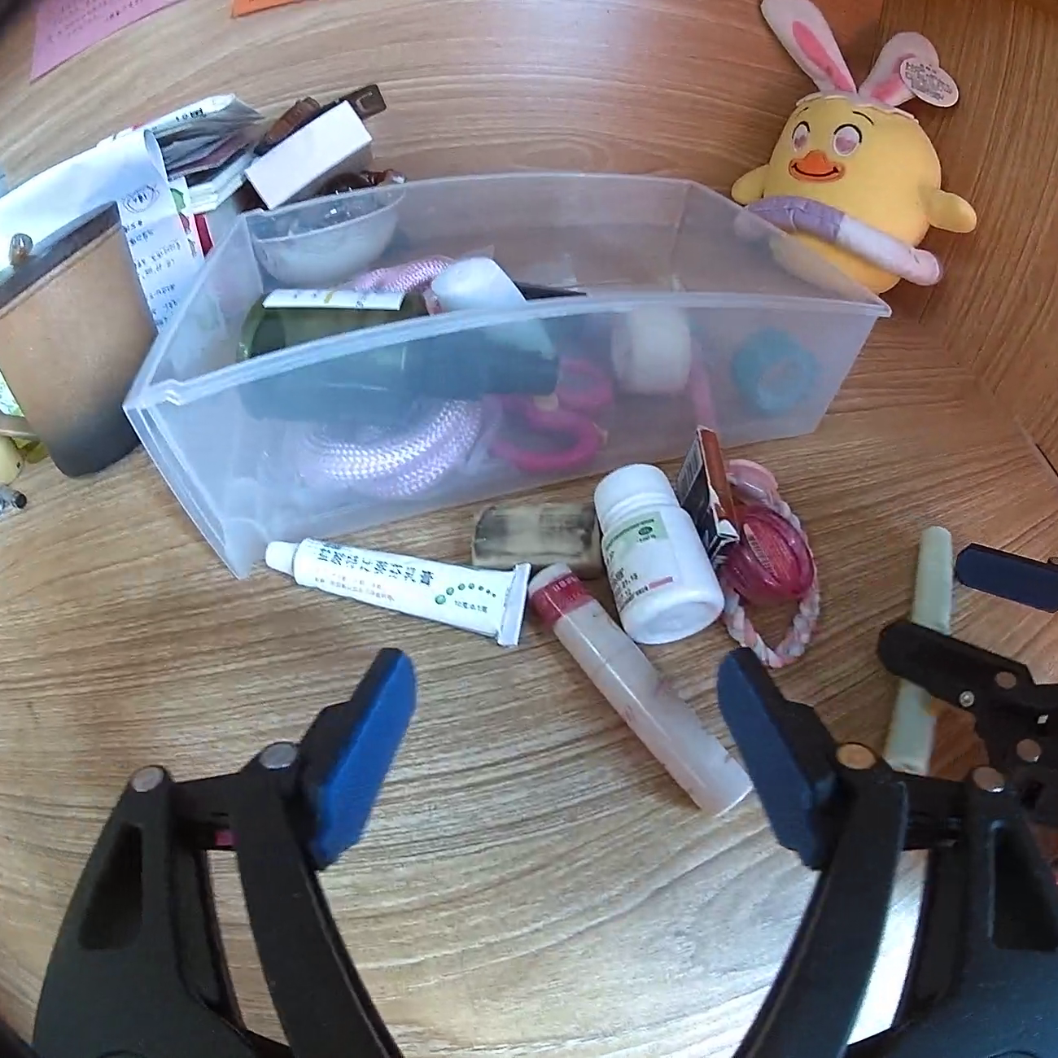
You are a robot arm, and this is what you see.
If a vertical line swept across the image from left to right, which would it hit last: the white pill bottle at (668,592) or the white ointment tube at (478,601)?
the white pill bottle
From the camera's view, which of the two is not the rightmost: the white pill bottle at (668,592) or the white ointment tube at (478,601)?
the white ointment tube
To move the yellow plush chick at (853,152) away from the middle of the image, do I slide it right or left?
right
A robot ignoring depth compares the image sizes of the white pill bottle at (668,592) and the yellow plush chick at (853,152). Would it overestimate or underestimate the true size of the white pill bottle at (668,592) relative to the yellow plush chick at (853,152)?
overestimate
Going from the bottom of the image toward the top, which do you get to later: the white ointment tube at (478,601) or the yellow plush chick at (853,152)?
the yellow plush chick
